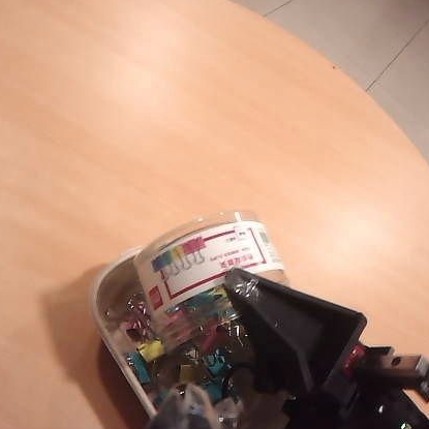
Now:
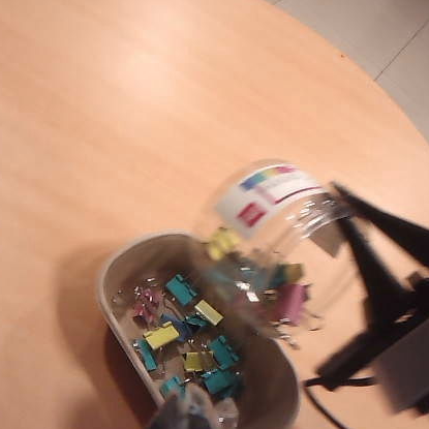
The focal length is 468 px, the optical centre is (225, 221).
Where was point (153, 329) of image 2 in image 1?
[147, 342]
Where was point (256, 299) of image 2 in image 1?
moved
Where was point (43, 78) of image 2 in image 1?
[37, 93]
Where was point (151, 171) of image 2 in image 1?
[144, 184]
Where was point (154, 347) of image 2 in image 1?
[148, 360]
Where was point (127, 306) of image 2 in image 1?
[121, 319]
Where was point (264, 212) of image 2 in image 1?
moved
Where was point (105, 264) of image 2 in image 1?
[97, 280]
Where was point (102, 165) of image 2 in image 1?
[96, 179]
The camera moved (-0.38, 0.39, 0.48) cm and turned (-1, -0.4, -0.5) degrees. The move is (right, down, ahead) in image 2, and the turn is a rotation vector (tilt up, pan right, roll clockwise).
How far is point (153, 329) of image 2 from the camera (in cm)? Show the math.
In image 1: (147, 342)
Lens distortion: small
With the camera's turn undone = (147, 342) rotated by (1, 0.4, 0.5) degrees = (150, 333)
Shift in y = 333 - 329 = 4 px, too small to triangulate
Depth by eye ≈ 39.3 cm
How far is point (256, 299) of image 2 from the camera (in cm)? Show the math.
In image 1: it moved, so can't triangulate
Depth by eye ≈ 27.8 cm
